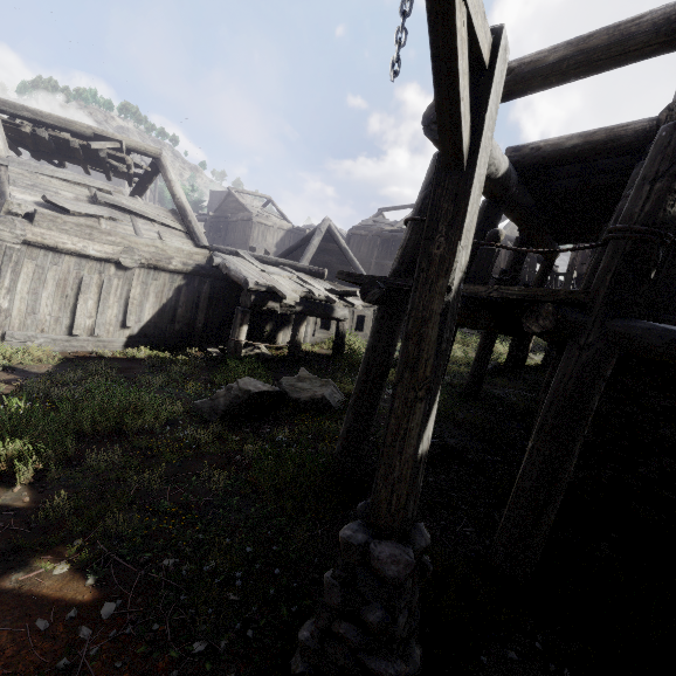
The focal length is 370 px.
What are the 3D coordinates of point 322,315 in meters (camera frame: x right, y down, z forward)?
(-0.54, -0.81, 13.00)

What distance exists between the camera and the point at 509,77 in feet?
14.0

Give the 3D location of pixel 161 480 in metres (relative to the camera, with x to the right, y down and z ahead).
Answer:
(-2.32, 1.87, 4.97)

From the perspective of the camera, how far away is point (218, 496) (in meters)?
4.87

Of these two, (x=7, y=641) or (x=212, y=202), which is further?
(x=212, y=202)

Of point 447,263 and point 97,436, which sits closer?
point 447,263

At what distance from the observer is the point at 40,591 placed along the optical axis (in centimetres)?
326

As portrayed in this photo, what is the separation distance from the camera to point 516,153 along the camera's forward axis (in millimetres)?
6357

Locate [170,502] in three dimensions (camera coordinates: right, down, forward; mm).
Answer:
(-2076, 2032, 4684)

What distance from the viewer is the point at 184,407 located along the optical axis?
7540 mm

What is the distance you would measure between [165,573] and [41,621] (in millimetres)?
912

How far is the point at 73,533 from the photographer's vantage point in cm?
389

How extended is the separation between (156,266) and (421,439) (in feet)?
33.8

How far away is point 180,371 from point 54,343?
3212mm

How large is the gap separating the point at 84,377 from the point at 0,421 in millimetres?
3323

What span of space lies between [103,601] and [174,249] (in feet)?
31.5

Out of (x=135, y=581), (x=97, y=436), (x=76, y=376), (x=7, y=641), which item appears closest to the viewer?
(x=7, y=641)

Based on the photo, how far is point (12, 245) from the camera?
8327 millimetres

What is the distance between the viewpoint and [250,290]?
34.6ft

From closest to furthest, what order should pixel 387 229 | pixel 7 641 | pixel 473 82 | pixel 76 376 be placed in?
pixel 473 82 < pixel 7 641 < pixel 76 376 < pixel 387 229

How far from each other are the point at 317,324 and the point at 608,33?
13.3 meters

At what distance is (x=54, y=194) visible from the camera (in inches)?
374
